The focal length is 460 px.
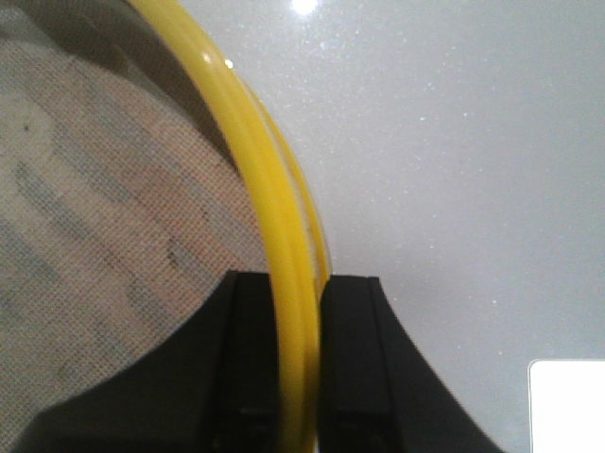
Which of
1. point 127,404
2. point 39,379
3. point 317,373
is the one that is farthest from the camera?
point 39,379

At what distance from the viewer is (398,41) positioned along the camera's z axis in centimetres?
15.5

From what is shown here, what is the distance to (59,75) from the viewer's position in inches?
5.66

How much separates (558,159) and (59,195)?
156mm

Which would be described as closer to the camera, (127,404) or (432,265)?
(127,404)

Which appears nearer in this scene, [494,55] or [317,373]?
[317,373]

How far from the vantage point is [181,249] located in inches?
5.37

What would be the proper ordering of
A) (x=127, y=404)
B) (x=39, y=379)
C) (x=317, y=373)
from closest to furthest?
1. (x=127, y=404)
2. (x=317, y=373)
3. (x=39, y=379)

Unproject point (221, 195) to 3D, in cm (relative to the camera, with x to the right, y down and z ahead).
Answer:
(-2.4, -0.3, 13.7)

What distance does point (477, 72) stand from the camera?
0.153 meters

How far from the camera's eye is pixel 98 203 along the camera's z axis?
140 millimetres

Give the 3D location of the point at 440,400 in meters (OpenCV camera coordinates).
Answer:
(0.022, 0.031, 0.074)

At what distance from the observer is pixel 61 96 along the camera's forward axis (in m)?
0.143

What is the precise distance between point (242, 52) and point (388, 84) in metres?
0.050

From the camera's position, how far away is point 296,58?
0.509 ft

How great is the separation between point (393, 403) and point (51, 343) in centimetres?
11.2

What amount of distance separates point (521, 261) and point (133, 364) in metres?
0.120

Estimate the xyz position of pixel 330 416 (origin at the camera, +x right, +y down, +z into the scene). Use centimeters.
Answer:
(0.4, 3.3, 7.2)

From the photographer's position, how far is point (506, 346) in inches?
5.76

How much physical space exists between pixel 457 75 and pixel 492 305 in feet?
0.247

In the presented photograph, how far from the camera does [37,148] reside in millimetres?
143

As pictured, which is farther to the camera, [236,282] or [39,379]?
[39,379]

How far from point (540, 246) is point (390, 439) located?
0.102m
